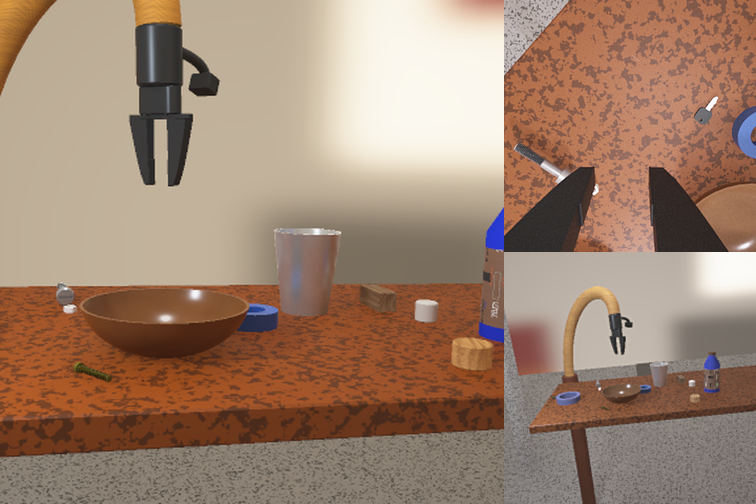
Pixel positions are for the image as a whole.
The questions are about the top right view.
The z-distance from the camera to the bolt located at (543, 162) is 29.0 centimetres.
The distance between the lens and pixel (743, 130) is 26.5 centimetres.
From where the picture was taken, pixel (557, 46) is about 26.3 centimetres away.
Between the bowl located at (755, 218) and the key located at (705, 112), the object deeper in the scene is the bowl.
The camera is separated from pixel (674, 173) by 30.7 centimetres.
